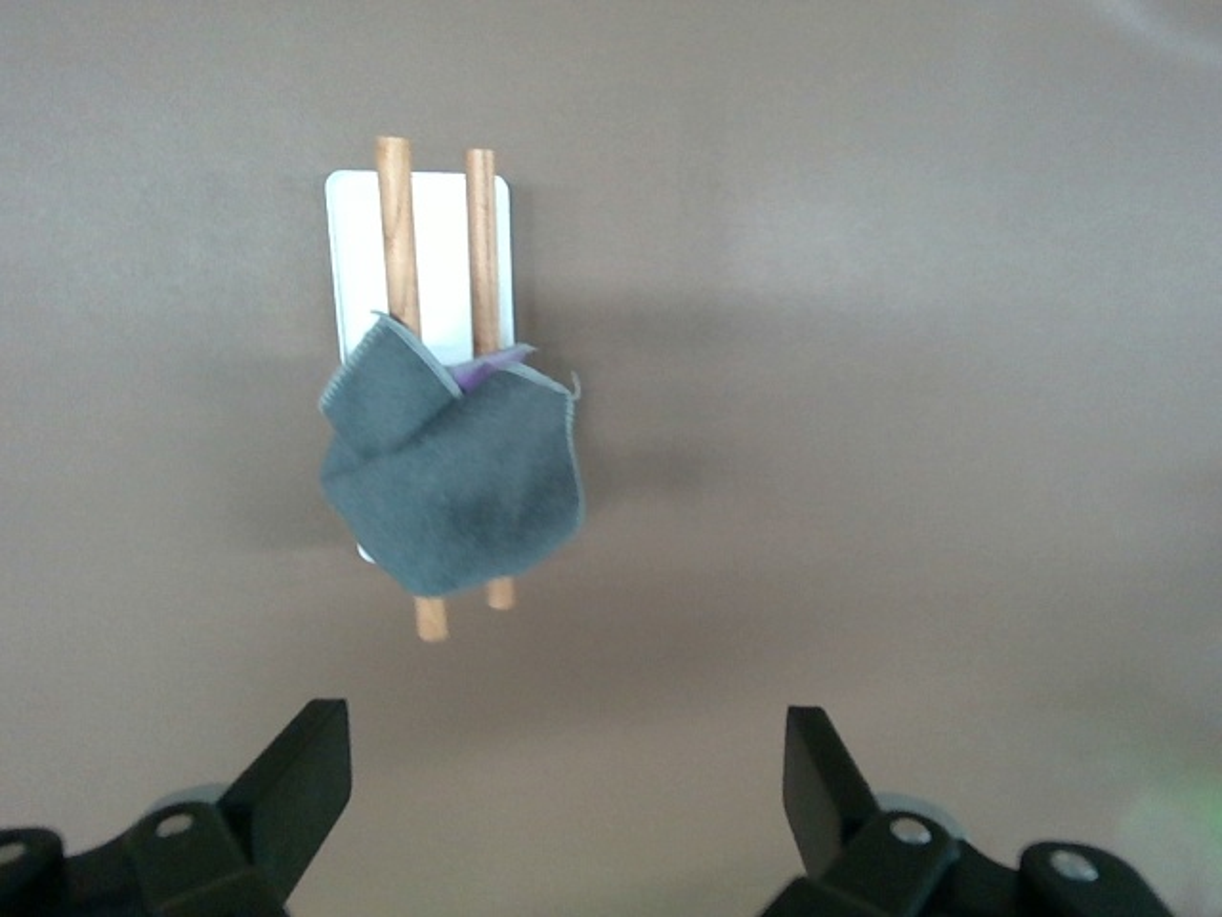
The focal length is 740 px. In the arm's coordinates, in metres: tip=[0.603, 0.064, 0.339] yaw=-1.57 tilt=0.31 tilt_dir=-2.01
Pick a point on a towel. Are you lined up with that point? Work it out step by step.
Towel: at (451, 478)
Spot straight below the gripper: (474, 501)
Offset right in the image ≈ -0.011 m
Offset up in the image ≈ 0.015 m
Image right, in the arm's axes = (cos(yaw), sin(yaw)) = (cos(-1.57), sin(-1.57)) = (0.001, -1.000)
Image up, in the arm's axes = (-sin(yaw), cos(yaw)) = (1.000, 0.001)
Move = offset right × image right + offset up × image up = -0.011 × (0.001, -1.000) + 0.015 × (1.000, 0.001) = (0.015, 0.011) m
New position = tip + move = (0.603, 0.064) + (0.015, 0.011) = (0.618, 0.075) m
Distance to move = √(0.015² + 0.011²) = 0.019 m
Lined up (within 0.02 m)? 0.019 < 0.02, so yes
